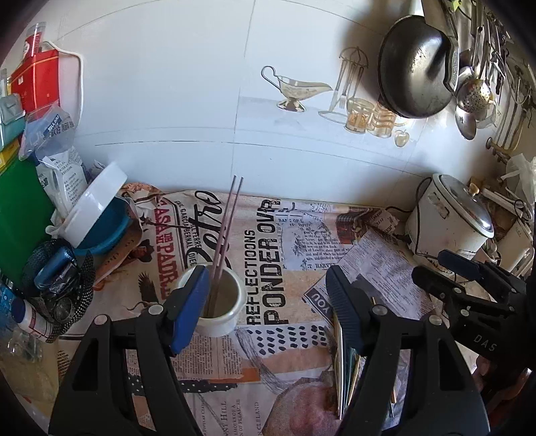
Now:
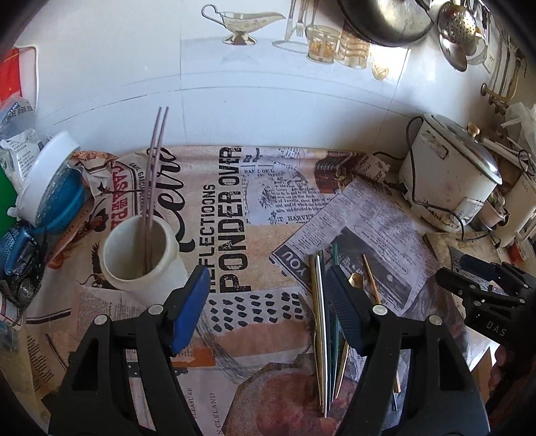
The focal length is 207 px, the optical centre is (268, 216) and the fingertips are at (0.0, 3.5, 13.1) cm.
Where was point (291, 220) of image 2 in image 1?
[318, 267]
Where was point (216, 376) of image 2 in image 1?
[260, 389]
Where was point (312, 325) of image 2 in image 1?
[333, 350]
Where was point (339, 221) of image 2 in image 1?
[355, 269]
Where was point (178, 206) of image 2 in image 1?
[222, 247]
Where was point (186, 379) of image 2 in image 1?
[235, 392]
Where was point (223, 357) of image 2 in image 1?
[267, 374]
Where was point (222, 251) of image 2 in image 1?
[265, 291]
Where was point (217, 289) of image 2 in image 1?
[262, 322]
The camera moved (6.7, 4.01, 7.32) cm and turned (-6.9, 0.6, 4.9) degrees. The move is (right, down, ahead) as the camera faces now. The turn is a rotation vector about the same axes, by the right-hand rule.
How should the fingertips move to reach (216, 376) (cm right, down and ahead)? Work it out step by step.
Same point in image 1: (260, 389)
Lens distortion: too large to triangulate
Estimated depth ~ 18.0 cm
Right of the camera ~ -6.1 cm
Down from the camera ~ 18.6 cm
From the fingertips = (right, down, depth) - fingertips = (-6.1, 18.6, 18.0) - (0.0, 3.5, 13.1) = (-6.1, 15.1, 4.9) cm
Is that point where the fingertips would close? no
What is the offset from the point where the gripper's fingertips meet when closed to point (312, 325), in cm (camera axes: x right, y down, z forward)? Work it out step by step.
Same point in image 1: (333, 350)
Lens distortion: too large to triangulate
Estimated depth ~ 23.6 cm
Right of the camera ~ 5.7 cm
Down from the camera ~ 14.1 cm
From the fingertips = (right, down, depth) - fingertips = (5.7, 14.1, 23.6) - (0.0, 3.5, 13.1) = (5.7, 10.6, 10.5) cm
Is that point where the fingertips would close? no
